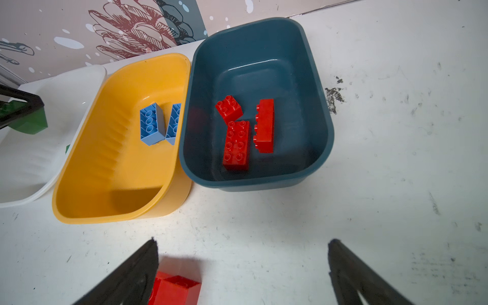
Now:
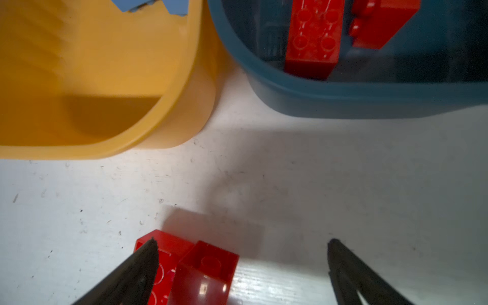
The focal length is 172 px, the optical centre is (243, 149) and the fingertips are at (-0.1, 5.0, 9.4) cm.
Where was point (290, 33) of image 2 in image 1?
[223, 153]
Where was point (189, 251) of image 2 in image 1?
[170, 278]
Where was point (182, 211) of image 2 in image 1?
[169, 256]
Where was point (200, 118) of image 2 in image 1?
[180, 196]
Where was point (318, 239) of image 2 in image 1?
[247, 265]
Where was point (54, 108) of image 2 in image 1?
[105, 197]
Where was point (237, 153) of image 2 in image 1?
[203, 215]
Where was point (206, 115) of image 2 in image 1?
[184, 195]
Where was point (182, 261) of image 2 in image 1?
[165, 279]
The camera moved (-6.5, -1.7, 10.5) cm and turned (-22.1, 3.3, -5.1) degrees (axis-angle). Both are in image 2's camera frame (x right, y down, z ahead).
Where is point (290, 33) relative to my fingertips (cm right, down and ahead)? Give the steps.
Match in image 1: (223, 153)
Lens distortion: small
With the camera's turn undone = (223, 153) rotated by (22.1, -3.3, 5.1) degrees = (214, 81)
Shift in x = 214 - 290 = -76 px
Pixels from centre = 214 - 243 = -29 px
Depth = (focal length * move right - pixels from centre * move ahead) / shift = (172 * (-6.5) - (-29) * 10.5) / (-76) = (-1118 - (-304.5)) / (-76) = -813.5 / (-76) = 10.7 cm
Right of the camera ≈ 3.0 cm
Down from the camera ≈ -6.8 cm
Offset = (right, down, depth) - fingertips = (3.0, -6.8, 10.7) - (-0.1, 5.0, 9.4) = (3.1, -11.8, 1.3) cm
Is that point where the fingertips would close? no
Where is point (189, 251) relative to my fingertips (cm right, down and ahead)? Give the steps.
Match in image 1: (170, 278)
Lens distortion: small, but non-square pixels can throw off triangulation
Depth by eye ≈ 10.9 cm
Right of the camera ≈ -3.4 cm
Down from the camera ≈ 6.1 cm
Offset = (right, down, depth) - fingertips = (-3.4, 6.1, 10.9) - (-0.1, 5.0, 9.4) = (-3.3, 1.1, 1.5) cm
Is that point where the fingertips would close? maybe
